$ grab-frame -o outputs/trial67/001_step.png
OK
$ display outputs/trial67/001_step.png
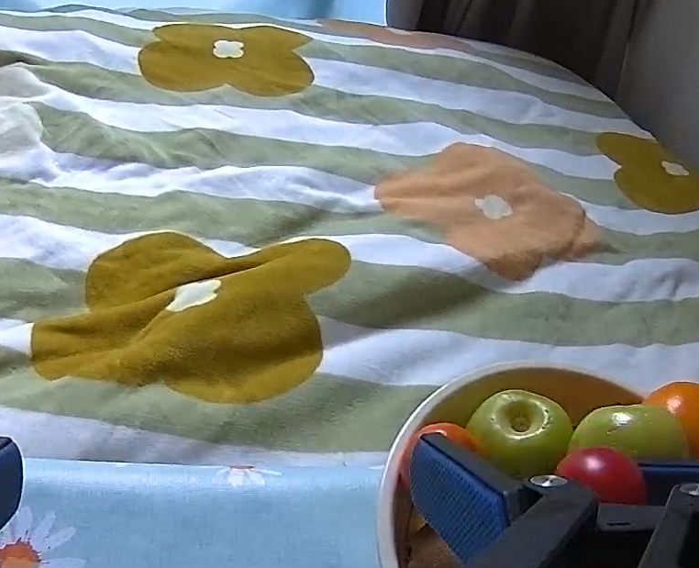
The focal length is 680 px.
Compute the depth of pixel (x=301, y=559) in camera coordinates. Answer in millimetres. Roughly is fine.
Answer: 272
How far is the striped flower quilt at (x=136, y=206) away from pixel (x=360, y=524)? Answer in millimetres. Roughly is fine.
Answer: 531
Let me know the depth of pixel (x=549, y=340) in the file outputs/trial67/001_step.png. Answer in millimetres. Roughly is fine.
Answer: 688
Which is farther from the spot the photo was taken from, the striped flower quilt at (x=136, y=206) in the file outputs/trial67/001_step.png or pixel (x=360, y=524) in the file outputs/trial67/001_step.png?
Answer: striped flower quilt at (x=136, y=206) in the file outputs/trial67/001_step.png
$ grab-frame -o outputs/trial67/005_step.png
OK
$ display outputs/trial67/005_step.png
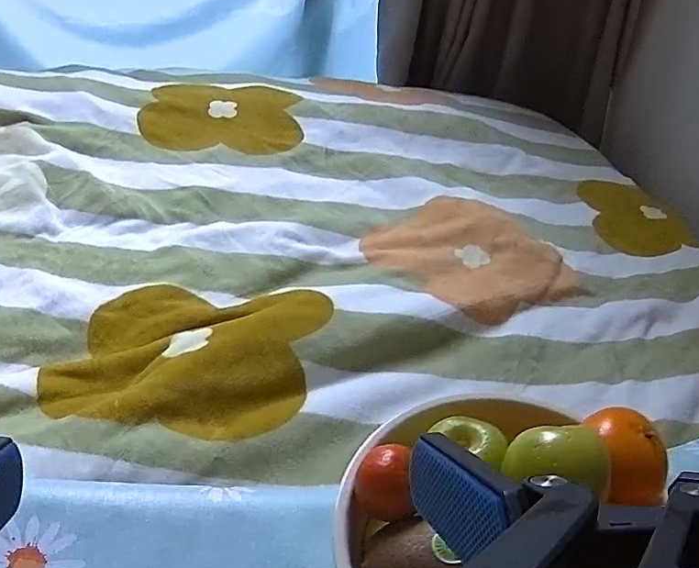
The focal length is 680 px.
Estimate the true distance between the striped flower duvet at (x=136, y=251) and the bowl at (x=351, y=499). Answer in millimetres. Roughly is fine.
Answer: 560
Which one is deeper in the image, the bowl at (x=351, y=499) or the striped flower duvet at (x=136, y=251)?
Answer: striped flower duvet
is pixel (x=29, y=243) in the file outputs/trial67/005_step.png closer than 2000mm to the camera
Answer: yes
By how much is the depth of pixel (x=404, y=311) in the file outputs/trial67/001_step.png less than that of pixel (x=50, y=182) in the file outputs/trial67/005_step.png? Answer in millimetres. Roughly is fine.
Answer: 190
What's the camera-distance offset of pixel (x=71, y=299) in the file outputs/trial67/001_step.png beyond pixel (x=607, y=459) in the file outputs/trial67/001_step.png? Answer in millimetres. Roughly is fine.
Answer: 413
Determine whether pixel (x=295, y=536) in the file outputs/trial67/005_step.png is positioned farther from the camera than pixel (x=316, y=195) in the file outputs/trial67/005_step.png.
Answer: no
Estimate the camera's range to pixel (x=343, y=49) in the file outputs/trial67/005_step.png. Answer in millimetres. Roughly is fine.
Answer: 1561
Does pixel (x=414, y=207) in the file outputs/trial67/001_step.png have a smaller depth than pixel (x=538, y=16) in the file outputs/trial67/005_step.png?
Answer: yes
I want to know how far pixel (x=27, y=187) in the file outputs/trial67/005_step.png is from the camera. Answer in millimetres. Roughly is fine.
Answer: 828
